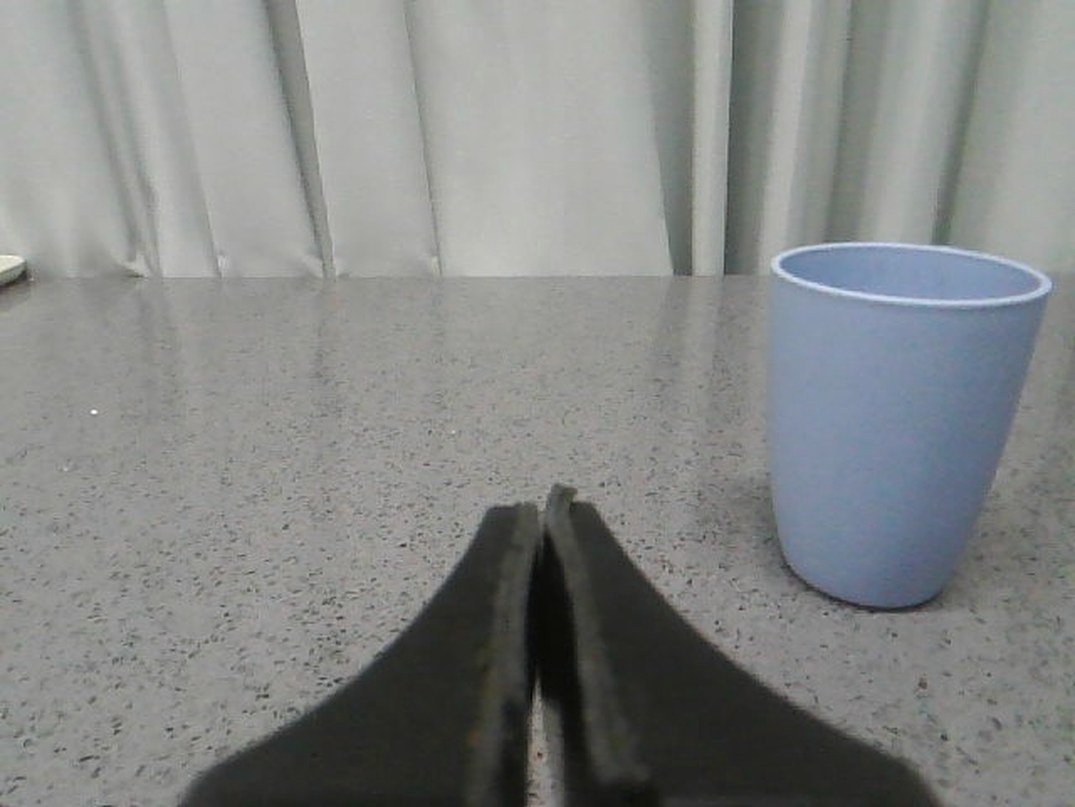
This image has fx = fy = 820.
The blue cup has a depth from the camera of 23 centimetres.
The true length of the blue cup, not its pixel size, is 12 centimetres.
